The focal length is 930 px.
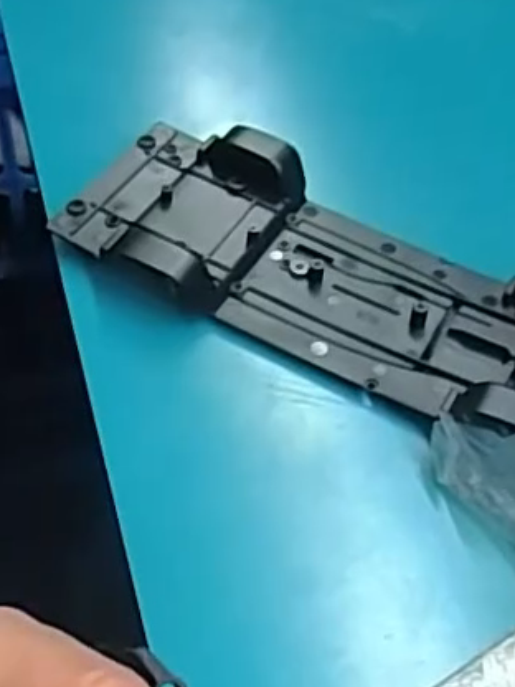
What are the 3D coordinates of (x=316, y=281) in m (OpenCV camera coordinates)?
(0.021, -0.021, 0.322)

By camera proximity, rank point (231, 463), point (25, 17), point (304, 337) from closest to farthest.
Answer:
1. point (231, 463)
2. point (304, 337)
3. point (25, 17)

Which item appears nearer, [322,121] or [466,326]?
[466,326]

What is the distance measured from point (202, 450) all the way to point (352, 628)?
0.229 feet

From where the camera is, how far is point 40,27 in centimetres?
42.9

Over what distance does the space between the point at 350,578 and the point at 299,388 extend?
65mm

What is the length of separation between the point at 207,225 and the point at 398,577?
0.456 feet

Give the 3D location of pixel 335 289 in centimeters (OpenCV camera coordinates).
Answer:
(2.7, -1.8, 32.1)

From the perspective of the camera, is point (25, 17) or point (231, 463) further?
point (25, 17)

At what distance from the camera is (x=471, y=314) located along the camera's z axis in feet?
1.037

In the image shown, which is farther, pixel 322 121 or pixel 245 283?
pixel 322 121

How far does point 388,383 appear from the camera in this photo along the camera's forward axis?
299 millimetres

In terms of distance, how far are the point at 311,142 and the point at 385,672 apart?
0.309 meters

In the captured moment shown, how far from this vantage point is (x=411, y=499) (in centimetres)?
27.9

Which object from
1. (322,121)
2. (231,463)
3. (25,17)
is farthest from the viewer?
(322,121)

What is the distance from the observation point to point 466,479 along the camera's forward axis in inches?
10.85

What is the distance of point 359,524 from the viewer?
272 mm

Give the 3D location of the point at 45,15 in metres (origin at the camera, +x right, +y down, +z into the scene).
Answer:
(-0.096, -0.148, 0.428)

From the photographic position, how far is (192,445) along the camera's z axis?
28.4 centimetres

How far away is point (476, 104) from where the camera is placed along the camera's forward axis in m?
0.487

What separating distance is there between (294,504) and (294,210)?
117 mm

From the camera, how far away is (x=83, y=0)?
42.8 cm

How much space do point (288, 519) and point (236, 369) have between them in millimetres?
56
